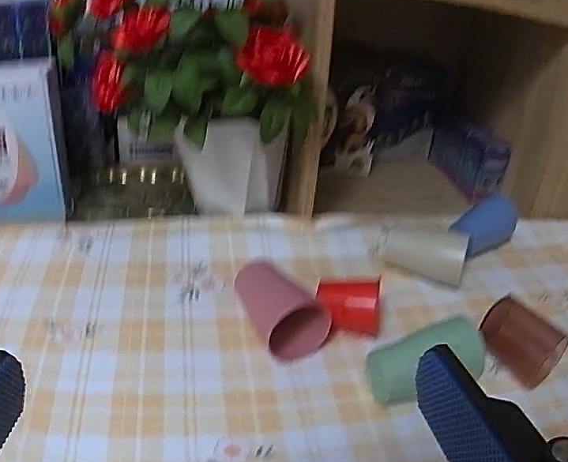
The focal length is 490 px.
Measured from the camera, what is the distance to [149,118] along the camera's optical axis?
1.881ft

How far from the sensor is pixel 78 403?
40.2 cm

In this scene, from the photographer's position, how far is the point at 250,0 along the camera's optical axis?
47.9 centimetres

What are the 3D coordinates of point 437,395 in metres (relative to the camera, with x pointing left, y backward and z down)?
(-0.037, -0.107, 0.039)

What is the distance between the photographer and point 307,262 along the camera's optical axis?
0.62 metres

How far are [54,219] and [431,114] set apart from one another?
0.74 meters

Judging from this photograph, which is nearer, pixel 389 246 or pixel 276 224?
pixel 389 246

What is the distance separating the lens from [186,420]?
0.41 m

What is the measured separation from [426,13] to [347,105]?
292 millimetres

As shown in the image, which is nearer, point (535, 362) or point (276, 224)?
point (535, 362)

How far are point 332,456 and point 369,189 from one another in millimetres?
554

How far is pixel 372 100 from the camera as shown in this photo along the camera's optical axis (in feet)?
2.72

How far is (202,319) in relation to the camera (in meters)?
0.52

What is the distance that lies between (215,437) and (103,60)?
442 mm

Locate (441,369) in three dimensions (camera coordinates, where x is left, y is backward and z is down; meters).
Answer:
(-0.037, -0.105, 0.032)

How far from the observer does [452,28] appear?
0.91 m

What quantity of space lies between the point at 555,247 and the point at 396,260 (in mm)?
327

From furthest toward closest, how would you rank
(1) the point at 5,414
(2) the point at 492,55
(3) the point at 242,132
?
(2) the point at 492,55
(3) the point at 242,132
(1) the point at 5,414

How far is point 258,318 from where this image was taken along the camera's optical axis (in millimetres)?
471

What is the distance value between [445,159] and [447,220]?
0.786ft

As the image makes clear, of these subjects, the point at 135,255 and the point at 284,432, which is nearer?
the point at 284,432

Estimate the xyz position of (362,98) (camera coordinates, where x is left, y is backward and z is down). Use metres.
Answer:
(-0.141, -0.824, -0.230)

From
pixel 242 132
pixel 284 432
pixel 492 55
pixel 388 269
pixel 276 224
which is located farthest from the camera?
pixel 492 55
